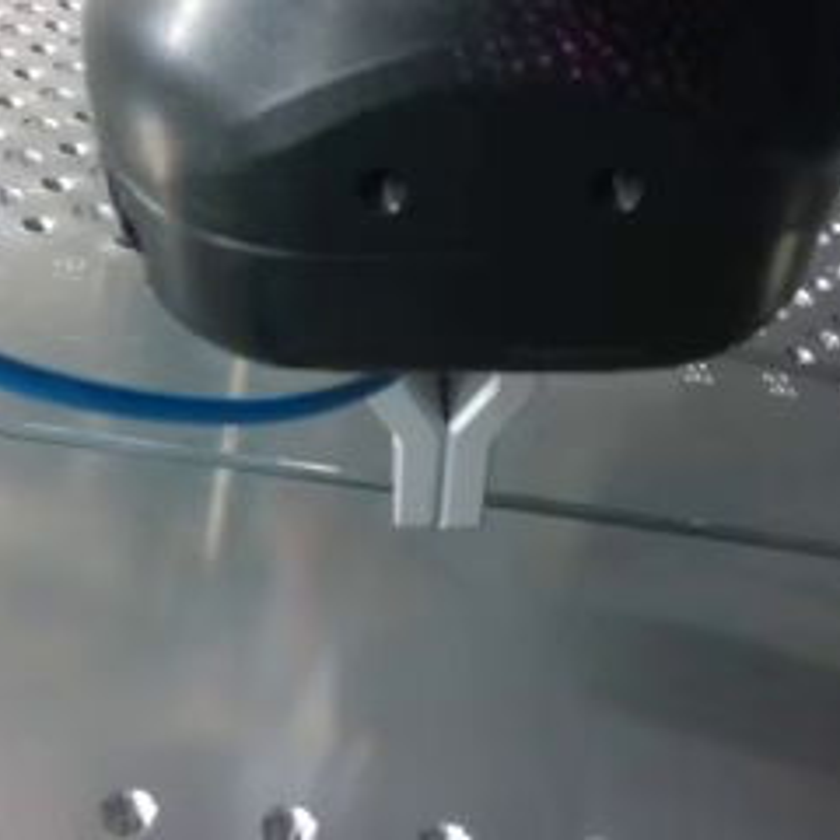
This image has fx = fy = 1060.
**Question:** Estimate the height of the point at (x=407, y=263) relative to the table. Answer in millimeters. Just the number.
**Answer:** 82

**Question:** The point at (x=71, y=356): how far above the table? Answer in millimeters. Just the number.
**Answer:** 0

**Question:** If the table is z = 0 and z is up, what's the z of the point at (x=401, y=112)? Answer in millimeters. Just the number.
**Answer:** 94

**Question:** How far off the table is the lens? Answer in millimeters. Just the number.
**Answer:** 121

